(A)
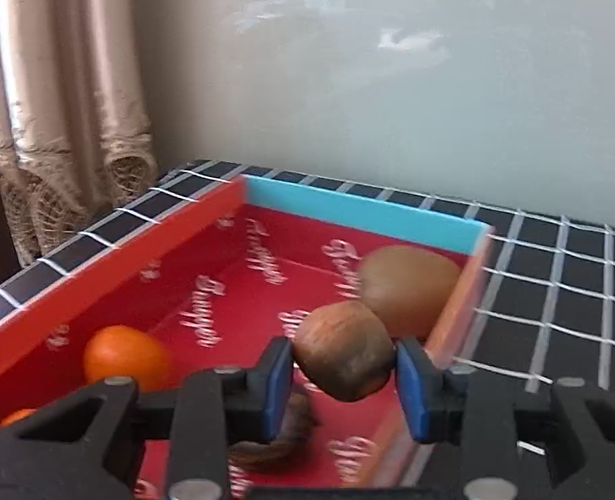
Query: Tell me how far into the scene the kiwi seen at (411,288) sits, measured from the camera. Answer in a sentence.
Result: The camera is 248 millimeters from the kiwi seen at (411,288).
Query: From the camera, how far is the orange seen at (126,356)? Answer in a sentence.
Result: That's 212 millimeters.
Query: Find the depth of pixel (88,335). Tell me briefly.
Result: About 243 millimeters.
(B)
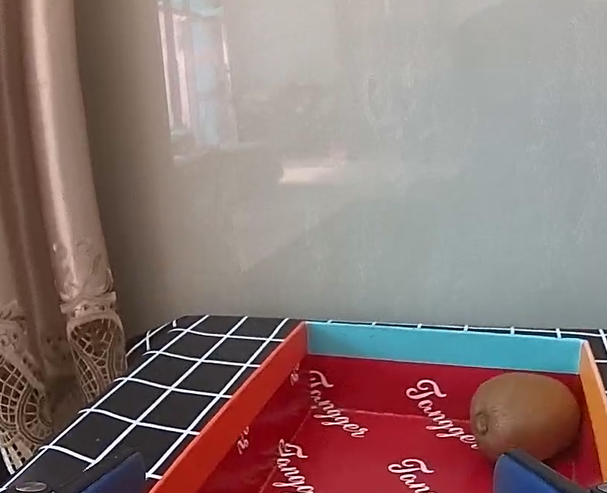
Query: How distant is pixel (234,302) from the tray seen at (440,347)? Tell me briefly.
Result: ~303 millimeters
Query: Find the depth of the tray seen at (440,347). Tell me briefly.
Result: Looks like 309 millimeters.
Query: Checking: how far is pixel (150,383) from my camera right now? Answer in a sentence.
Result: The depth is 391 millimeters.
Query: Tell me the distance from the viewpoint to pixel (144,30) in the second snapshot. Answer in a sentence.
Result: I'd estimate 530 millimeters.
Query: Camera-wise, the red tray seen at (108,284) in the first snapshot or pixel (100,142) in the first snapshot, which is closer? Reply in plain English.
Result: The red tray seen at (108,284) in the first snapshot, by the look of it.
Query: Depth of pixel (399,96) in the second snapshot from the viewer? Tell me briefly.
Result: Depth: 475 millimeters.
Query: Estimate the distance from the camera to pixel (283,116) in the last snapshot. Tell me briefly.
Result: About 510 millimeters from the camera.
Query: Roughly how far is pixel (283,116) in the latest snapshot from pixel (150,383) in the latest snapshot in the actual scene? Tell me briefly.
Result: Approximately 267 millimeters.
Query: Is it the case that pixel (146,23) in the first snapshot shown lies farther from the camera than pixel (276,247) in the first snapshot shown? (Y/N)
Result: Y
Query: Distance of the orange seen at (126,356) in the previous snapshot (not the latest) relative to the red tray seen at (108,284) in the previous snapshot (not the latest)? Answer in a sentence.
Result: I'd say 55 millimeters.
